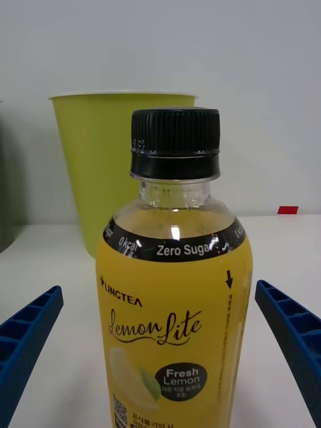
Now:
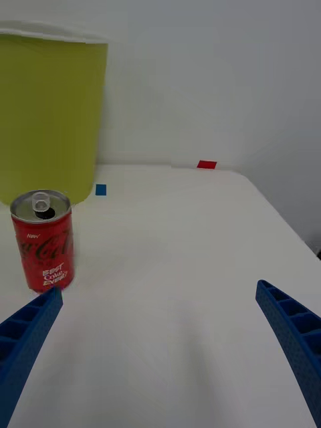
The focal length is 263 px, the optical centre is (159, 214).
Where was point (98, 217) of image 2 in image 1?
hidden
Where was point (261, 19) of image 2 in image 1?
out of view
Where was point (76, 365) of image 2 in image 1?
out of view
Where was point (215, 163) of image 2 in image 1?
[296, 208]
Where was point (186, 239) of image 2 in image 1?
[299, 284]
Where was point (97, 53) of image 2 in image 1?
[187, 105]
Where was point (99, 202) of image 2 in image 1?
hidden
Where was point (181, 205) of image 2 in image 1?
[277, 250]
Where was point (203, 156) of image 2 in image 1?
[283, 202]
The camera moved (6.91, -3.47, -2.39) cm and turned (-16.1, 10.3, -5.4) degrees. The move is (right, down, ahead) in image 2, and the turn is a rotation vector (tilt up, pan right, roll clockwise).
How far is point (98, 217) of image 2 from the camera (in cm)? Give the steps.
Match in image 1: hidden, so can't triangulate
Estimated depth ≈ 40.5 cm
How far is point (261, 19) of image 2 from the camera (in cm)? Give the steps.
Match in image 1: out of view, so can't triangulate
Estimated depth ≈ 43.4 cm
